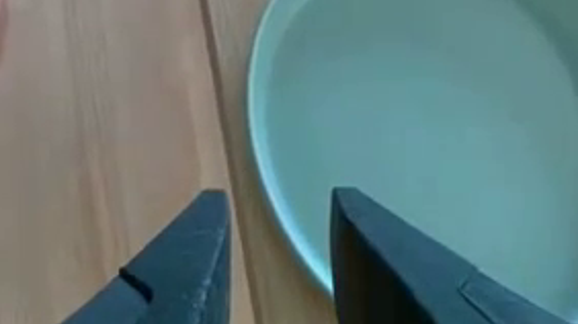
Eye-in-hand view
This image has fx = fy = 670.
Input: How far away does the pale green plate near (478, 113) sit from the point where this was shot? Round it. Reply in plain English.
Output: The estimated depth of the pale green plate near (478, 113) from the camera is 29 centimetres.
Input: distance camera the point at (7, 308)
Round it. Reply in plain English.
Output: From where the picture was taken, the point at (7, 308) is about 35 centimetres away.
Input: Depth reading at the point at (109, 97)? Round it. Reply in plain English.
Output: In camera coordinates, the point at (109, 97) has a depth of 39 centimetres.
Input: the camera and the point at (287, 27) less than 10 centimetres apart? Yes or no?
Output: No
